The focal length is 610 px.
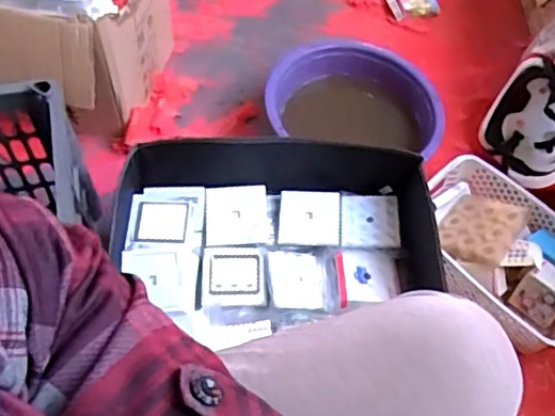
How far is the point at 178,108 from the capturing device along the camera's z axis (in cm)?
110.8

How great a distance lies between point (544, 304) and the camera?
0.844m

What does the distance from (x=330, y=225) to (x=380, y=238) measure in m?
0.074

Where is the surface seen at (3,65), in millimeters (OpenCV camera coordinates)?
(-394, -207, 933)

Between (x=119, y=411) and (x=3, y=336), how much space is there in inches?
2.78

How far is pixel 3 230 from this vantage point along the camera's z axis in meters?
0.287

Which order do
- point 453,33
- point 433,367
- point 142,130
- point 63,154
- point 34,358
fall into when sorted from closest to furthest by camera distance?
point 34,358, point 433,367, point 63,154, point 142,130, point 453,33

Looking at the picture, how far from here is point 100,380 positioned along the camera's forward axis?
0.306 metres

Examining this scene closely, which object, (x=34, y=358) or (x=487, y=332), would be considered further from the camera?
(x=487, y=332)

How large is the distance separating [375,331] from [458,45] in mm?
1023

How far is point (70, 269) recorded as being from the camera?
0.319 meters

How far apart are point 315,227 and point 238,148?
0.514 feet

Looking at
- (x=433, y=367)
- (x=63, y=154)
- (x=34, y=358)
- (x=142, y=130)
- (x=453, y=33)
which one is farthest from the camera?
(x=453, y=33)

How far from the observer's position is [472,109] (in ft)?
3.754

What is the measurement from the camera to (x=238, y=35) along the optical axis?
1227 mm

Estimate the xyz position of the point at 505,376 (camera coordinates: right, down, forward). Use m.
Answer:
(0.154, 0.114, 0.397)

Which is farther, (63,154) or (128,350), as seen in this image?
(63,154)

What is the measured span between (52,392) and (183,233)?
553 mm

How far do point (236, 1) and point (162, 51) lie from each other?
0.960 feet

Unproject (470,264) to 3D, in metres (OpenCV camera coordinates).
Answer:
(0.286, 0.083, 0.879)

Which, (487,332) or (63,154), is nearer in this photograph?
(487,332)

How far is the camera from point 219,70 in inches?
46.81

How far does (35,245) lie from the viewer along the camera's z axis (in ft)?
0.979
